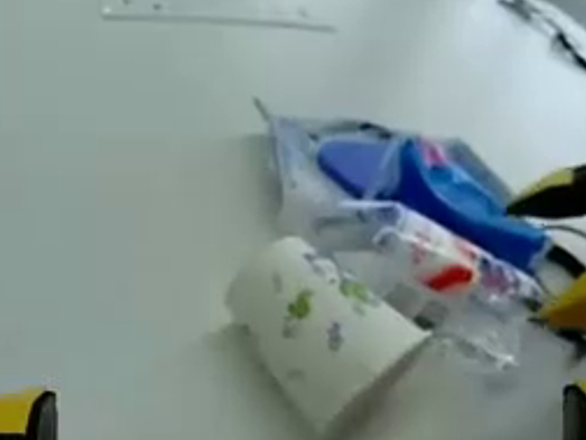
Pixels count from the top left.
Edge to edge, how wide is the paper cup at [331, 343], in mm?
56 millimetres
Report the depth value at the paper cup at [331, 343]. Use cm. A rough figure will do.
19 centimetres
